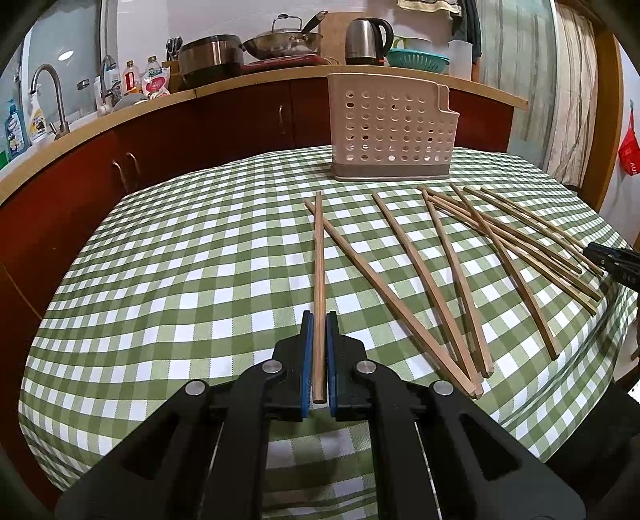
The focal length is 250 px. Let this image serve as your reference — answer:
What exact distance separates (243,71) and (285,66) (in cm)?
17.7

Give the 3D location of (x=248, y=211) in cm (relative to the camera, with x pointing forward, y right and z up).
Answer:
(27.3, -8.2, 5.5)

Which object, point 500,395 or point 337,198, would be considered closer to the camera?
point 500,395

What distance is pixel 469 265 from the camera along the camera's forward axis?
0.19 meters

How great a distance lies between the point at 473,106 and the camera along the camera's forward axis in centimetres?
54.6

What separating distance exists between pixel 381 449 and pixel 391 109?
0.32 metres

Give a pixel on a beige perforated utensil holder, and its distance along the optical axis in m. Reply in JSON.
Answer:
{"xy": [392, 128], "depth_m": 0.276}

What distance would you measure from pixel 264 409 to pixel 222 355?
9.4 centimetres

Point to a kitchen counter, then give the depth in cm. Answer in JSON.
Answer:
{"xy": [248, 80], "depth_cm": 61.2}

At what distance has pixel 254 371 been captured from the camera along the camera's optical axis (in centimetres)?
7.0

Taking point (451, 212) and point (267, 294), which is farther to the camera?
point (451, 212)

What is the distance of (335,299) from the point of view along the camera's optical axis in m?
0.17

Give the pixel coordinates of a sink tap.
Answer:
(59, 100)

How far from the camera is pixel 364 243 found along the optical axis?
21.7 cm

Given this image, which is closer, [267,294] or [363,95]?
[267,294]

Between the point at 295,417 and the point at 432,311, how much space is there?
0.13 m

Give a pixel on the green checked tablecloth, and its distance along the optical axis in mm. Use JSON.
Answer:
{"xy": [180, 280], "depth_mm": 188}

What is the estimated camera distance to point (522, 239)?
21.1 centimetres

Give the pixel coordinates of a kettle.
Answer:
(366,40)

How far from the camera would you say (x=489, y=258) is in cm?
19.2

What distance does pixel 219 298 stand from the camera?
0.565 ft

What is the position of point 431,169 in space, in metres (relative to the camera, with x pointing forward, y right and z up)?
(0.319, 0.164, 0.131)
